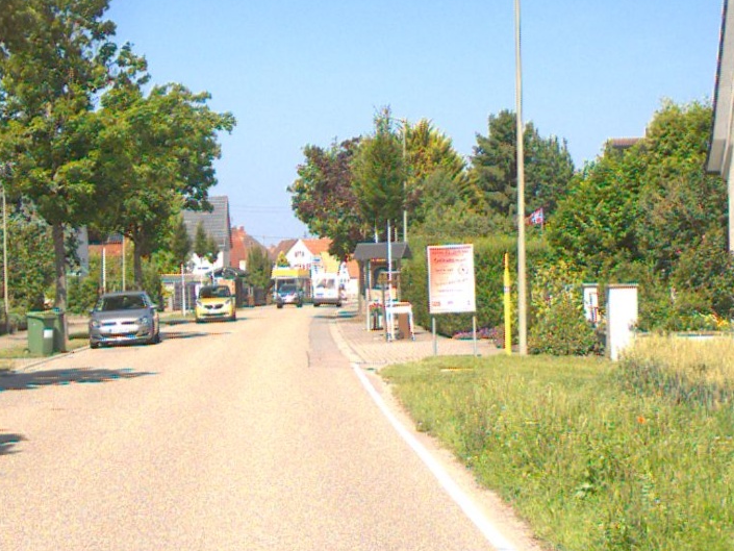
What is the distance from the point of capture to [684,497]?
36.9 ft

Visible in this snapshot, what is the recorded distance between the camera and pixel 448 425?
1752 centimetres

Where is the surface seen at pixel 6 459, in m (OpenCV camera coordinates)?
(-3.30, 1.61, 15.28)

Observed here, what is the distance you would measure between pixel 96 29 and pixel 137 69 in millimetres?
2824

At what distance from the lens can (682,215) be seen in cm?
4458

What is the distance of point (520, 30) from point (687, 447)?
22.8 meters

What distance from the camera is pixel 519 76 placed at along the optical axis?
34.2 metres

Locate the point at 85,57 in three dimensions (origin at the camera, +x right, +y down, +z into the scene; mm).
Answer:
(-8431, -6203, 50139)

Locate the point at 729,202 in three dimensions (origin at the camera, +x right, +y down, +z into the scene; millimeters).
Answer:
(8647, -1656, 40533)

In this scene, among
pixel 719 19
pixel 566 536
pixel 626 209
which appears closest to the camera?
pixel 566 536

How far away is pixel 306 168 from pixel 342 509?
66316mm

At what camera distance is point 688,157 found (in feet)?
151

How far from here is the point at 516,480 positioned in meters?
13.0

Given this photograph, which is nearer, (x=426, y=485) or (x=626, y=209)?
(x=426, y=485)

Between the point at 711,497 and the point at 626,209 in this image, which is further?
the point at 626,209

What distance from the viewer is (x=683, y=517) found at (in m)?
9.58

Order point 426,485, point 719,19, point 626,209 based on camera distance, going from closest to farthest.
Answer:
point 426,485, point 719,19, point 626,209

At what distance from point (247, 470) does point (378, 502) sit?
2438 mm

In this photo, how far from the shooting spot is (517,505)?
1173 cm

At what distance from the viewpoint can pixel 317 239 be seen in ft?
245

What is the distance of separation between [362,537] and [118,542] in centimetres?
152

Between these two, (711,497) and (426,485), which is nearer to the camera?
(711,497)

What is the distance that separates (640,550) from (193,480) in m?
5.14
